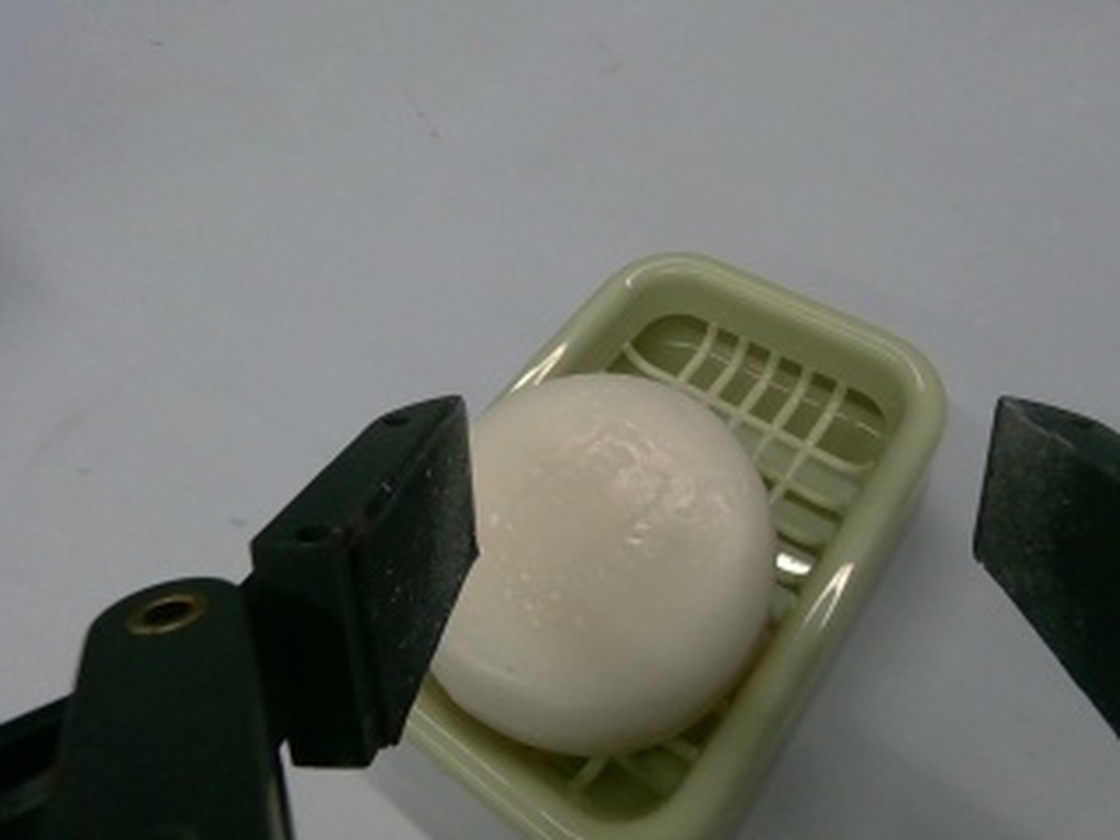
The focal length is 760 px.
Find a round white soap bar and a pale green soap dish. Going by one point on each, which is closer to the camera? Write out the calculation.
Round white soap bar: at (610, 614), depth: about 11.9 cm
Pale green soap dish: at (817, 386), depth: about 17.8 cm
Depths: 11.9 < 17.8
Answer: round white soap bar
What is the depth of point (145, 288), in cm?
24.6
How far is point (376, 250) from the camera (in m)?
0.24
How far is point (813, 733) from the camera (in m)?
0.15
